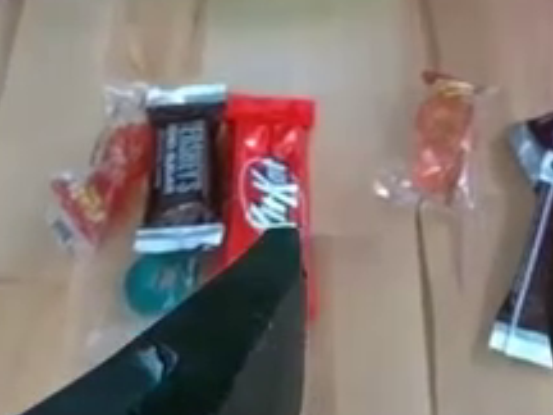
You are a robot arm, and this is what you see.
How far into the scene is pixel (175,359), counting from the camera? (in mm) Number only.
72
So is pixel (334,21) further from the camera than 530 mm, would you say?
no
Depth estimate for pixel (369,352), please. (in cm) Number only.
29.6
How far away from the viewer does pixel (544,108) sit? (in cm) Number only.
33.0
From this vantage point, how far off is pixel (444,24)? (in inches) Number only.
14.1
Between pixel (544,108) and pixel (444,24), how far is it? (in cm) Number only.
6.0
